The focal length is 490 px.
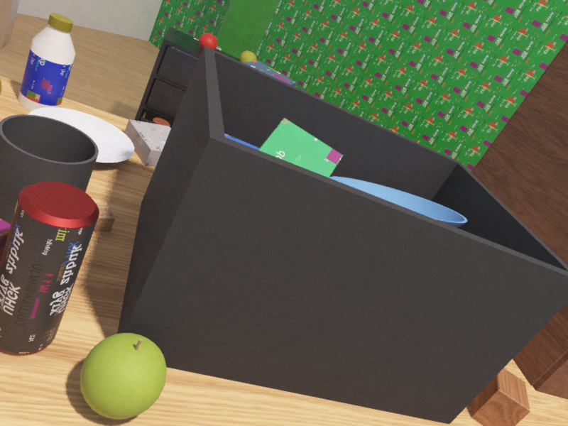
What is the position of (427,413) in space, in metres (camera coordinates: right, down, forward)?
(0.158, 0.221, 0.535)

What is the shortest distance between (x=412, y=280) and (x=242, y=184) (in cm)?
17.9

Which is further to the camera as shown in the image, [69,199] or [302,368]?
[302,368]

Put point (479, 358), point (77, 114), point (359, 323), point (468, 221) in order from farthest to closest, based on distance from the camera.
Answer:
1. point (77, 114)
2. point (468, 221)
3. point (479, 358)
4. point (359, 323)

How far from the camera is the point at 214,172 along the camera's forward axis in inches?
13.41

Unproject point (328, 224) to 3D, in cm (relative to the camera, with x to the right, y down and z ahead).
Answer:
(3.5, 0.9, 37.9)

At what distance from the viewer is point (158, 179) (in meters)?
0.53

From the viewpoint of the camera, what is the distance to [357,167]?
644 mm

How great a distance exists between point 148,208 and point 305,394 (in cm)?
26.0

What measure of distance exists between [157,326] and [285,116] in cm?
30.1

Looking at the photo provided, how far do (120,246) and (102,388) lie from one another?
22.5 centimetres

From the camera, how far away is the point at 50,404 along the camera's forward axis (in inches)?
14.11

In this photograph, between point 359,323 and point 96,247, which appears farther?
point 96,247

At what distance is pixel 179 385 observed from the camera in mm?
425

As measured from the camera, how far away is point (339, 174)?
645 millimetres

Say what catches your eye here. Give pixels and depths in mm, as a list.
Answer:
- can (42,263): 335 mm
- block (501,401): 563 mm
- bottle (48,65): 673 mm

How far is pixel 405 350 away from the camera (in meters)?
0.47

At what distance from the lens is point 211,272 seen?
1.269 feet
